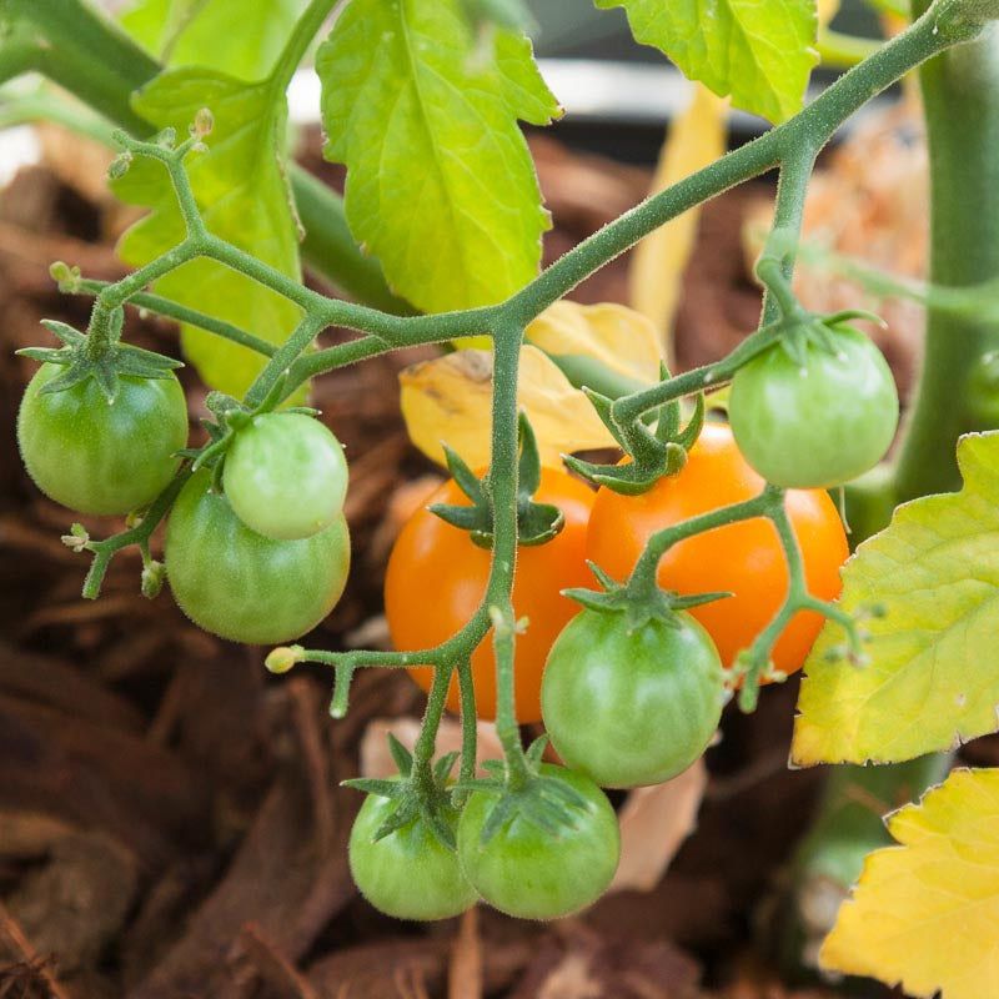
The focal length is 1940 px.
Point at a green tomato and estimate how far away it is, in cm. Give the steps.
Position in the image: (249, 570)
Opposite edges: (166, 537), (335, 603)
Span in pixels = sqrt((335 - 166)^2 + (603 - 537)^2) = 181 px
Real span ≈ 2.1 cm
Distance from the camera = focal length * real span / span in pixels = 1940 * 2.1 / 181 = 22.5 cm
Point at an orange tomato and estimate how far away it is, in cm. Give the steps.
Position in the image: (727, 548)
Opposite edges: (602, 488), (832, 598)
Span in pixels = sqrt((832 - 602)^2 + (598 - 488)^2) = 255 px
Real span ≈ 3.1 cm
Distance from the camera = focal length * real span / span in pixels = 1940 * 3.1 / 255 = 23.6 cm
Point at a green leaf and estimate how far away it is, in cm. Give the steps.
Position in the image: (225, 211)
Opposite edges: (200, 69), (237, 393)
Span in pixels = sqrt((237 - 200)^2 + (393 - 69)^2) = 326 px
Real span ≈ 4.8 cm
Distance from the camera = focal length * real span / span in pixels = 1940 * 4.8 / 326 = 28.6 cm
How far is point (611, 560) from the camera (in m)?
0.24
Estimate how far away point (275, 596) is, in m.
0.23
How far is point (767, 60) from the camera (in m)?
0.25
